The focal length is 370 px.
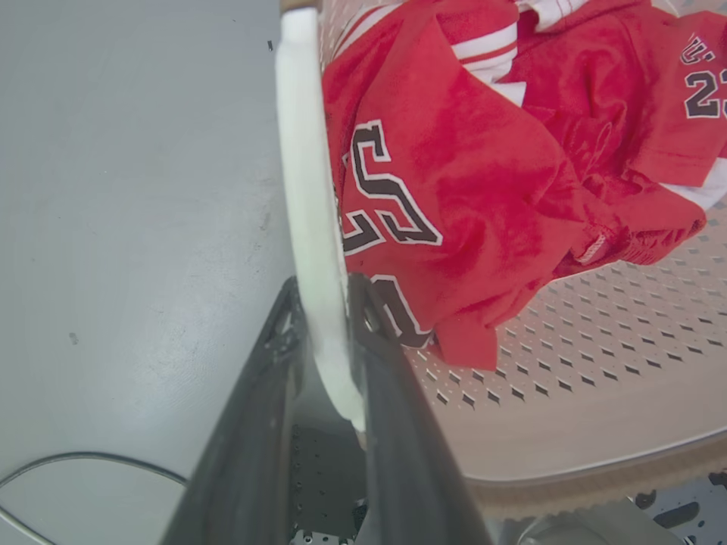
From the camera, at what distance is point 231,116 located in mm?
346

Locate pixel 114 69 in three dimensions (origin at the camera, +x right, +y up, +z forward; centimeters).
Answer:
(-23.7, 19.5, 32.7)

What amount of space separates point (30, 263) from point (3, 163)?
4.03 inches

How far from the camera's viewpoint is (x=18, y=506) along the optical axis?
39.6 centimetres

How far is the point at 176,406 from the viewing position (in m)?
0.387

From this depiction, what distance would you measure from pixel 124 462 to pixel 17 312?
0.657 feet

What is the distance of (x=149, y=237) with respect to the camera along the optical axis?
36.1 centimetres

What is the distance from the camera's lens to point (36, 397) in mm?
387

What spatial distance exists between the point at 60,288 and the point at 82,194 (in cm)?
10.2

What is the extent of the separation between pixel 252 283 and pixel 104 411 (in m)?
0.221

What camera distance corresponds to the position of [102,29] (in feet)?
1.040

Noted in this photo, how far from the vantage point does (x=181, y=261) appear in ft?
1.208

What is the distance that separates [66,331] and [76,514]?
0.212 meters

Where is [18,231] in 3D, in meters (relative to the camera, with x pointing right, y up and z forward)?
(-0.353, 0.042, 0.348)

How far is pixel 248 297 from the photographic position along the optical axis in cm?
37.8

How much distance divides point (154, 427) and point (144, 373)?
60 mm

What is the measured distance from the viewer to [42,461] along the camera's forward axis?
0.393 m

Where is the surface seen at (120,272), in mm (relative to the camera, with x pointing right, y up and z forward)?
(-250, 0, 364)
